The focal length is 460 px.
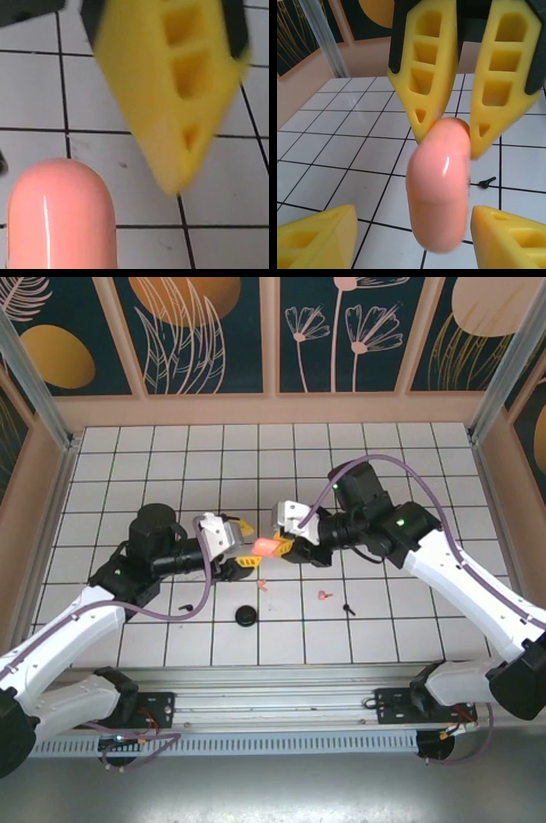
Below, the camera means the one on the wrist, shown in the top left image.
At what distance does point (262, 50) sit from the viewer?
1.917 feet

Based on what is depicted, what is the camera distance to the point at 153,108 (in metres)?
0.120

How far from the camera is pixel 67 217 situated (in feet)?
0.271

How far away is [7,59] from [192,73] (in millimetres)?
382

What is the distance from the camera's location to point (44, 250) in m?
0.080

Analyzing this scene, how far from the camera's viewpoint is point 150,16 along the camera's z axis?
0.365 feet

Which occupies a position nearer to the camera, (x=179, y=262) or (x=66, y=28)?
(x=179, y=262)

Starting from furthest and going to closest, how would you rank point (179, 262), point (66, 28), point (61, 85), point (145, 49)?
1. point (66, 28)
2. point (61, 85)
3. point (179, 262)
4. point (145, 49)

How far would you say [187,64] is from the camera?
0.118 metres

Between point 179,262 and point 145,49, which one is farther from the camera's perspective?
point 179,262

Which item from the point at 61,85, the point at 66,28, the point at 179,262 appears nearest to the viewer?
the point at 179,262

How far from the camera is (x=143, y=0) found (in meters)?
0.111

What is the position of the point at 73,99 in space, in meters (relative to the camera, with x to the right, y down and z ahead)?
(-0.062, -0.035, 0.464)

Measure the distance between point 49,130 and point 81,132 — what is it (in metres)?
0.031

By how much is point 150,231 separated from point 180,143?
11.79 inches

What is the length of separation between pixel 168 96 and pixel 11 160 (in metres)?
0.314

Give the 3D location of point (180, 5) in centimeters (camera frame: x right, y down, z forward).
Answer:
(1.0, -3.0, 11.4)

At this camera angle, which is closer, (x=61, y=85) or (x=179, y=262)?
(x=179, y=262)

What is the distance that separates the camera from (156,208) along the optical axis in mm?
419

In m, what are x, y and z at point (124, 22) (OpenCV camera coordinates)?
(-0.003, -0.029, 0.124)

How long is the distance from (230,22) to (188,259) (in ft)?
1.023

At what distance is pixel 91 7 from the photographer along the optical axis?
14.7 centimetres

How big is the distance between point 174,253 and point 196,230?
0.108ft
